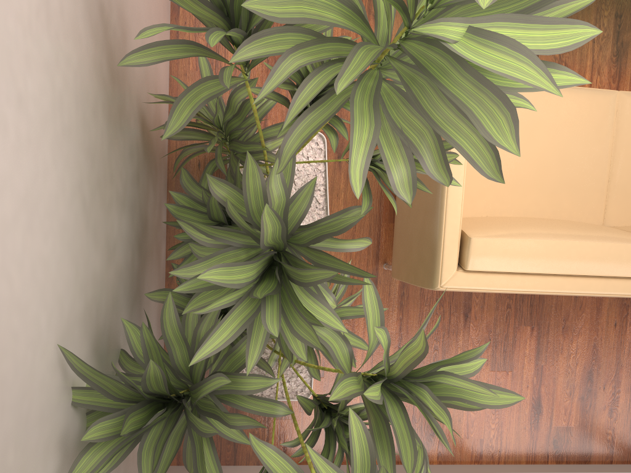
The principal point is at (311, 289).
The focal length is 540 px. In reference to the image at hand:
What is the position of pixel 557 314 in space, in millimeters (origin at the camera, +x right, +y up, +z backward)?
(1293, -132, -2855)

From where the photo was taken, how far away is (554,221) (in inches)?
85.2

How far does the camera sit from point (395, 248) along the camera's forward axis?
247 cm

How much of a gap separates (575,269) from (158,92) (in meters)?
1.78

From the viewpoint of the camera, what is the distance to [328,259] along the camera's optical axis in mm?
1501

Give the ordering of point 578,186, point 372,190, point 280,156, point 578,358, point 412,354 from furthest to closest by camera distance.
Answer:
point 578,358 > point 372,190 > point 578,186 > point 412,354 > point 280,156

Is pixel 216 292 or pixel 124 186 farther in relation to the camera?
pixel 124 186

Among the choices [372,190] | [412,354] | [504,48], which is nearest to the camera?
[504,48]

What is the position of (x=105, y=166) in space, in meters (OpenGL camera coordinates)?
(-0.56, 0.33, -1.48)

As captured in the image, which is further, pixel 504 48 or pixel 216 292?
pixel 216 292

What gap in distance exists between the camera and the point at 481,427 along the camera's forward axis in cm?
288

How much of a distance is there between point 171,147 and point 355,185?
1730 millimetres

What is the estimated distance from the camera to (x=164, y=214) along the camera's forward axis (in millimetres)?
2514

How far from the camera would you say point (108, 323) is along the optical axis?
1573 mm

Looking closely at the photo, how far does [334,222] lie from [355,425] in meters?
0.51

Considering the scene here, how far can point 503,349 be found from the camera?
284 centimetres

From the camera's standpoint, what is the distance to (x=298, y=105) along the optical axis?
930 millimetres

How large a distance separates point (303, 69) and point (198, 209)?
61 centimetres

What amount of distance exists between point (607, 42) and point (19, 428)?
3055 mm

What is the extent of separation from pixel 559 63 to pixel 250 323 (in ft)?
7.64

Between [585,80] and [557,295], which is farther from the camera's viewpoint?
[557,295]

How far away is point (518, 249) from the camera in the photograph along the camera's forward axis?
192 cm

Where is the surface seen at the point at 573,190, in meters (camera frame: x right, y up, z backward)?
(1.14, 0.43, -2.36)
